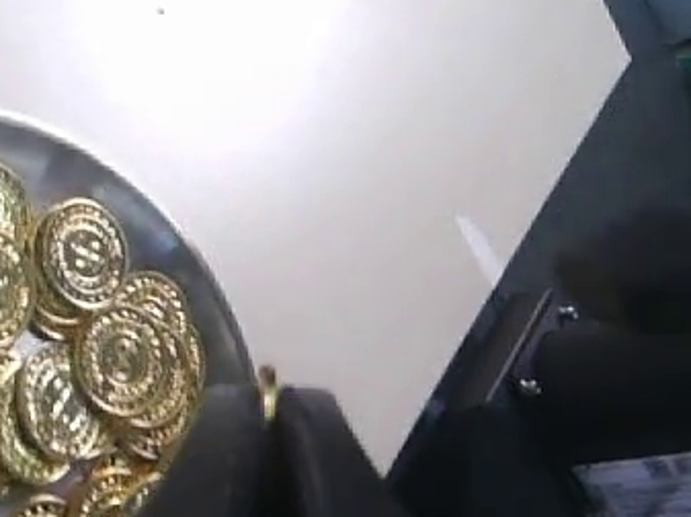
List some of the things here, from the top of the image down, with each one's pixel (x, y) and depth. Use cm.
gold coin: [80, 249]; 31.7 cm
gold coin: [124, 364]; 31.7 cm
gold coin: [54, 415]; 29.3 cm

